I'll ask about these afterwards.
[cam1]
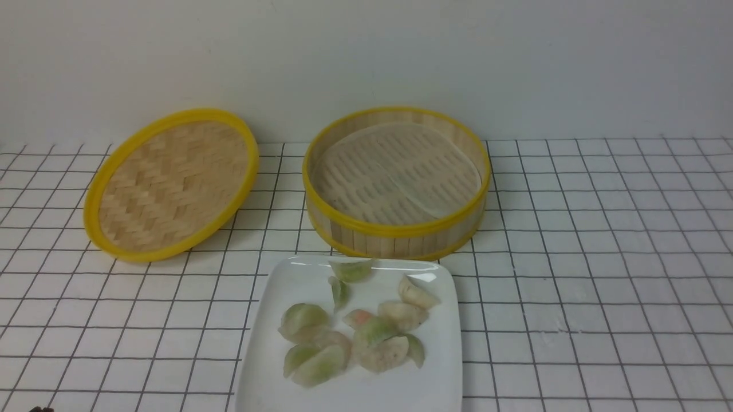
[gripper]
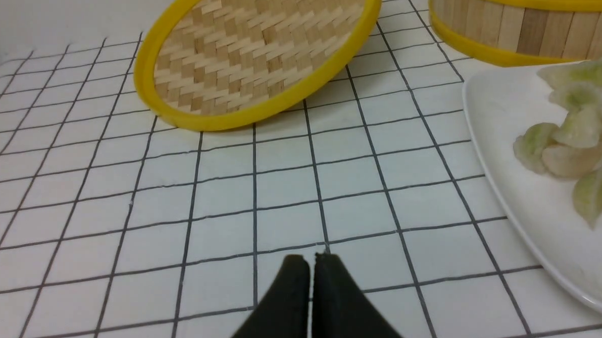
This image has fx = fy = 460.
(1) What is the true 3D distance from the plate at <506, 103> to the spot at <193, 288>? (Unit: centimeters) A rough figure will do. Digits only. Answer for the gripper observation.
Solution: 27
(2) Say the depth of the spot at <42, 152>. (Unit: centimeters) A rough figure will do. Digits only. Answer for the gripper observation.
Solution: 42
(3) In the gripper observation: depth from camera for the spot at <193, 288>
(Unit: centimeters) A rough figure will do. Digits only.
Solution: 28
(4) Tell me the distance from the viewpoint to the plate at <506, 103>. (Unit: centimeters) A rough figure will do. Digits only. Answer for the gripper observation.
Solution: 36
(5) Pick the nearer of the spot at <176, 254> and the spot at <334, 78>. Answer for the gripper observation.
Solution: spot at <176, 254>
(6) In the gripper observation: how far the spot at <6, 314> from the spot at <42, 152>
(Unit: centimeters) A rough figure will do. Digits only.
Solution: 17
